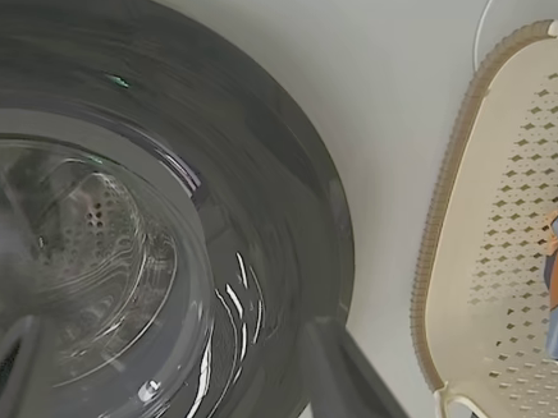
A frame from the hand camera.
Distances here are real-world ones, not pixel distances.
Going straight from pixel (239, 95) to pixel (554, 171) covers 27.6 cm.
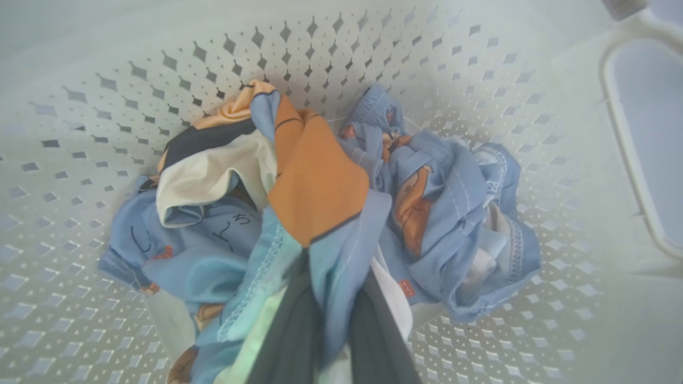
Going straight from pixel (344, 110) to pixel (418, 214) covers 9.5 cm.
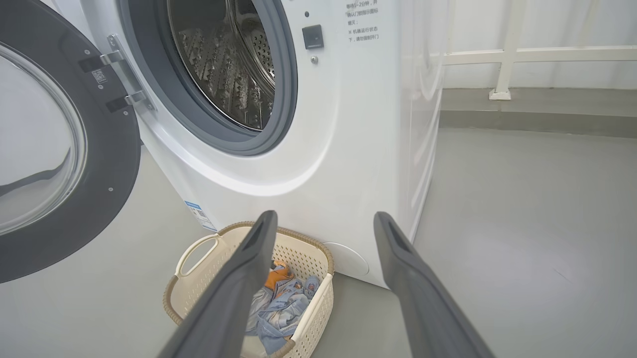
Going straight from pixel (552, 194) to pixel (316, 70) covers 70.9 cm.
